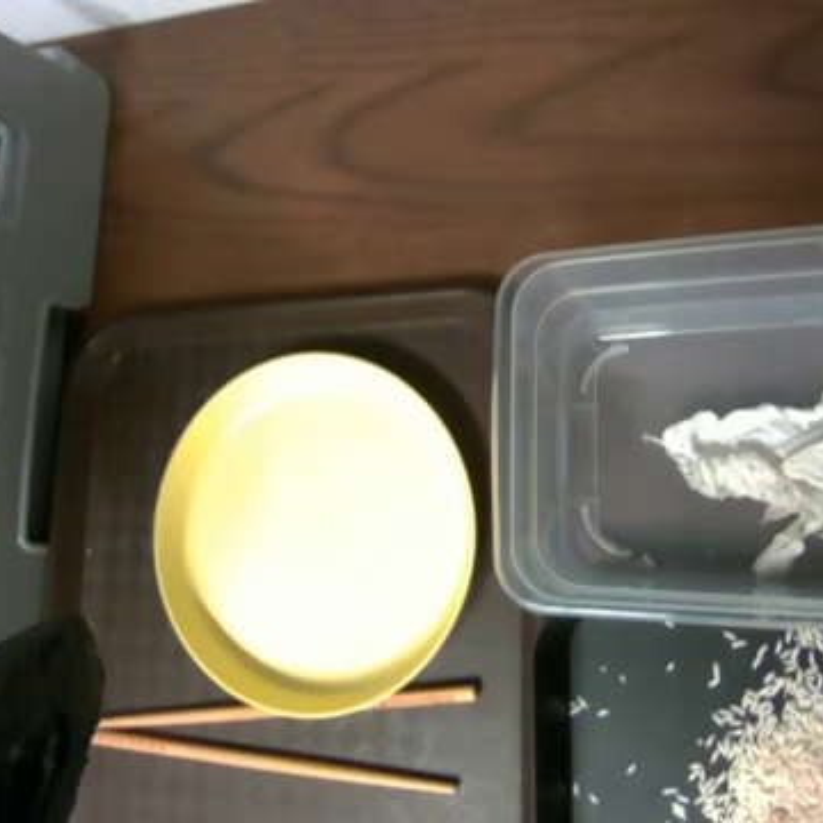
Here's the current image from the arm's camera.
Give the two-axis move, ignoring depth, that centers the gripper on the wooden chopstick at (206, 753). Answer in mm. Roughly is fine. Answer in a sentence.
Move the gripper 138 millimeters to the left and 267 millimeters down.
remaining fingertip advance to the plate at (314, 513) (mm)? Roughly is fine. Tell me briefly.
Around 271 millimeters forward.
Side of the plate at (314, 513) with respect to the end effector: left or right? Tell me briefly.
Easy: left.
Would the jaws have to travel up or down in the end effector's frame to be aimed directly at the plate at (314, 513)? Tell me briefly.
You'd move down.
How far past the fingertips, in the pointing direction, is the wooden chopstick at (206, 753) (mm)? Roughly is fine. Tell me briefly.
Close to 215 millimeters.
